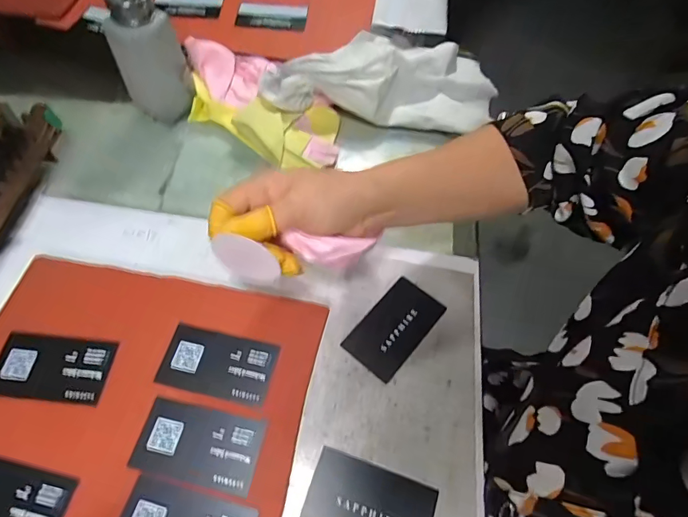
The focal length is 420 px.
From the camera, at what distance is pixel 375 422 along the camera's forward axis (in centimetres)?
32.5

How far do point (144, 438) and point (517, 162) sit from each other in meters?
0.35

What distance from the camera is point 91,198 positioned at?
1.411 ft

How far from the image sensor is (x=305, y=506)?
0.29m

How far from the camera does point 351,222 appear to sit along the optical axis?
0.987 ft

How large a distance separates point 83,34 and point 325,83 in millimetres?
336

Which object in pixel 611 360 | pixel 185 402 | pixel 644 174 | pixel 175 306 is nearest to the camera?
pixel 611 360

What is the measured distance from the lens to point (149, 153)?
46.6 centimetres

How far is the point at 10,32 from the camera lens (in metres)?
0.55

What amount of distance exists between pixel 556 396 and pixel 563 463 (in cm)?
3.2

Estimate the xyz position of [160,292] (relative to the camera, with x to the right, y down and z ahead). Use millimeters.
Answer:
(-157, 29, 362)

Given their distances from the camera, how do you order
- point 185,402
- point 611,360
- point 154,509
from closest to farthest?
1. point 611,360
2. point 154,509
3. point 185,402

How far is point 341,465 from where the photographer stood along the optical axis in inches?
12.15

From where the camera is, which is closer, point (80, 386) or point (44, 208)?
point (80, 386)

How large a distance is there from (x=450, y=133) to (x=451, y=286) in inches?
7.90

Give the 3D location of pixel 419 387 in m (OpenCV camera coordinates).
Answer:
(0.060, 0.103, 0.337)

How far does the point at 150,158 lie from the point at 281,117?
0.15m

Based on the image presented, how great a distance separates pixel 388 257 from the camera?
15.56 inches

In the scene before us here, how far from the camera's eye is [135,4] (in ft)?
1.25

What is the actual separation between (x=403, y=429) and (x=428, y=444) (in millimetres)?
22

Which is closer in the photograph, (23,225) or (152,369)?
(152,369)

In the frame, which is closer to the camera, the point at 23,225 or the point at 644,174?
the point at 644,174

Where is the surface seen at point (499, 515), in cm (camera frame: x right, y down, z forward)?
(8.0, 13.3, 21.8)
